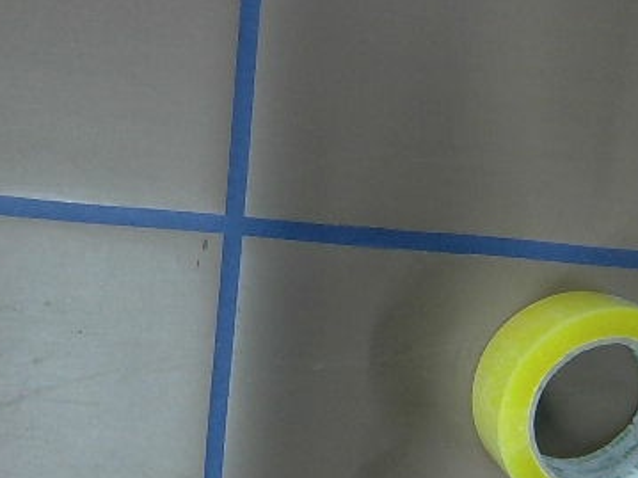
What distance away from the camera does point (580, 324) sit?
396mm

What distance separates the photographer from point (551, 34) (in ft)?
1.385

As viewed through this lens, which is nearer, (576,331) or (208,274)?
(576,331)

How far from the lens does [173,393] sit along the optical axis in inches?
17.11

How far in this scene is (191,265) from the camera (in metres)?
0.425

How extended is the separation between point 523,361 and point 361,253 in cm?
9.8

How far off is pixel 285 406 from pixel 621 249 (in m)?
0.195

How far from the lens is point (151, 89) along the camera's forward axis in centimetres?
41.1

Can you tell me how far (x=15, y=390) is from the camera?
0.428 m

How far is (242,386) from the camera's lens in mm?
437

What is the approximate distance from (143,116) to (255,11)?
75 mm

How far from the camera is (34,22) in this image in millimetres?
402

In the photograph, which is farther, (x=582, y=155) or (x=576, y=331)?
(x=582, y=155)

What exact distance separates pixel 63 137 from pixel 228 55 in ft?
0.304

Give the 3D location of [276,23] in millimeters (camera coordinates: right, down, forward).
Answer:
(-21, -105, 411)

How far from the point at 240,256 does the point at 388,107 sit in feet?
0.349

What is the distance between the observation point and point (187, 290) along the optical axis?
427mm

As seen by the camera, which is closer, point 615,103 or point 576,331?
point 576,331

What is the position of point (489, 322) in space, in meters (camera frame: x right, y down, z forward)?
(0.091, 0.045, 0.443)

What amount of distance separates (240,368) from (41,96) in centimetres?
17.3

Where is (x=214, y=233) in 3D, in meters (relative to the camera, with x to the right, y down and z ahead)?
(-0.054, -0.003, 0.424)
